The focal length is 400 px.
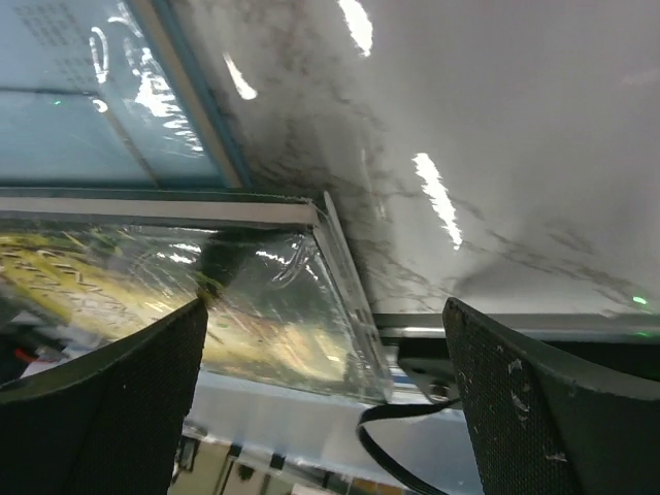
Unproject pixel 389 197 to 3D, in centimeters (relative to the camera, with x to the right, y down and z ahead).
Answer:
(1.8, -1.5, 11.8)

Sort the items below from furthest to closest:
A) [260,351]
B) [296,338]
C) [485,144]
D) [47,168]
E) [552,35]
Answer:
[260,351], [296,338], [47,168], [485,144], [552,35]

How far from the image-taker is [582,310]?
0.139m

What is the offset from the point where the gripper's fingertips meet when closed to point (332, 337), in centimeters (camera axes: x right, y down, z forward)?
(0.4, 1.3, 0.2)

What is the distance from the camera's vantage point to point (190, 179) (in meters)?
0.114

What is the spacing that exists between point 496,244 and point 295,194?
2.50 inches

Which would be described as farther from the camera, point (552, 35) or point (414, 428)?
point (414, 428)

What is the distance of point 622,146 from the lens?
0.285ft

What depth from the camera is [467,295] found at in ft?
0.493

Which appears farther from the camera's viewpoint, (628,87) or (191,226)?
(191,226)

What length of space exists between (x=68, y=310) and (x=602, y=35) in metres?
0.231

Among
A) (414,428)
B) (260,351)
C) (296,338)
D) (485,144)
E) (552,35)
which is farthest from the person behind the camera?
(414,428)

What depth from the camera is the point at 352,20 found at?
80 mm

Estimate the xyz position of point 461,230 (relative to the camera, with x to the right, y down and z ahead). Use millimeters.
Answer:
(41, -5, 122)

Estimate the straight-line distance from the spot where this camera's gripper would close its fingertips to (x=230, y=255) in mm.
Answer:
46

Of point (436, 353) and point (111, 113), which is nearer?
point (111, 113)

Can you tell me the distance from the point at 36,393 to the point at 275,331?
96 mm

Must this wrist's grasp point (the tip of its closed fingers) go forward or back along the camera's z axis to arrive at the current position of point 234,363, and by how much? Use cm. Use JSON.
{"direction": "forward", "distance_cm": 5.6}

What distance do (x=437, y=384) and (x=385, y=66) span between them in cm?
16.1

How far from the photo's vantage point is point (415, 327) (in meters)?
0.181

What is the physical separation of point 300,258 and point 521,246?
0.218ft

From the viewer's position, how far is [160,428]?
10.5 centimetres

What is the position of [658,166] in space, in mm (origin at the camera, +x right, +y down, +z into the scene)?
(73, -18, 88)

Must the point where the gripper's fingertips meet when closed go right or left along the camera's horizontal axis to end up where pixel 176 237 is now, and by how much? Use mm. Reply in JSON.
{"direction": "left", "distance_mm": 41}

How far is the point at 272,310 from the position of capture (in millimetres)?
143

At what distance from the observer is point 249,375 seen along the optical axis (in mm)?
219

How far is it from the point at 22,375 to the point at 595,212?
1.912 ft
